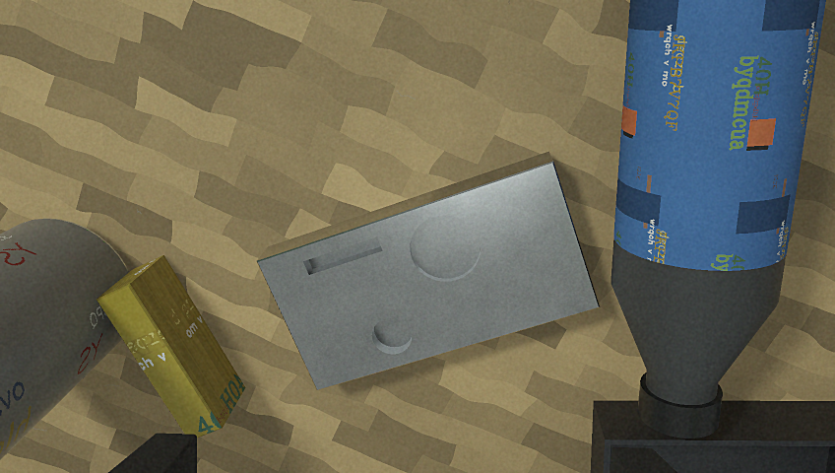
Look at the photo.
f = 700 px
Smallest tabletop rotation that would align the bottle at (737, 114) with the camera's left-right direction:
89°
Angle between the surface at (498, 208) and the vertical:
90°
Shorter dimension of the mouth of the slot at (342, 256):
6 mm
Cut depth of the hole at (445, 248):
3 mm
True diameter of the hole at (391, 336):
16 mm
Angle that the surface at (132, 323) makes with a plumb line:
90°
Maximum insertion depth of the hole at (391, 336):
6 mm
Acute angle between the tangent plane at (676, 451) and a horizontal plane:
0°
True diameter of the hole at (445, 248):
27 mm
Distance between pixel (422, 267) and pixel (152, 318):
108 mm
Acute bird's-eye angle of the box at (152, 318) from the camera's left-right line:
64°
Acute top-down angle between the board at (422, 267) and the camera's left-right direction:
20°
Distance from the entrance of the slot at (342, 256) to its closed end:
7 mm
